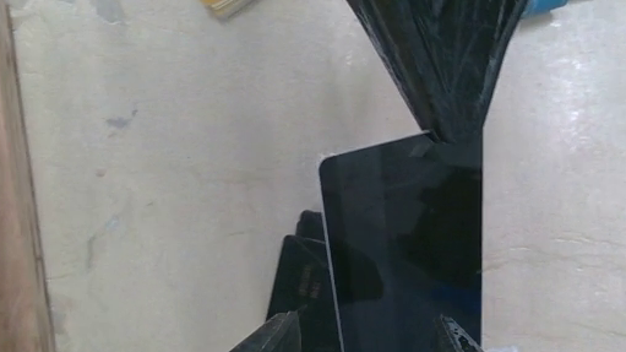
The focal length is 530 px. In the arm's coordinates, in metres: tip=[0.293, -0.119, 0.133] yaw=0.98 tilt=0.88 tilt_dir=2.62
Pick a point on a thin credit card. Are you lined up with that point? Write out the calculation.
Thin credit card: at (301, 292)
Spot straight below the gripper: (364, 330)
Error right in the image ≈ -0.044 m
Error up in the image ≈ 0.004 m
Image right, in the arm's axes = (cos(yaw), sin(yaw)) = (cos(0.98), sin(0.98)) = (0.557, 0.830)
Image up, in the arm's axes = (-sin(yaw), cos(yaw)) = (-0.830, 0.557)
Move = error right * image right + error up * image up = -0.044 * (0.557, 0.830) + 0.004 * (-0.830, 0.557) = (-0.028, -0.034) m
New position = tip + move = (0.293, -0.119) + (-0.028, -0.034) = (0.265, -0.153) m
Length of the move = sqrt((-0.028)^2 + (-0.034)^2) = 0.044 m
Lined up (within 0.02 m)? 0.044 >= 0.02, so no
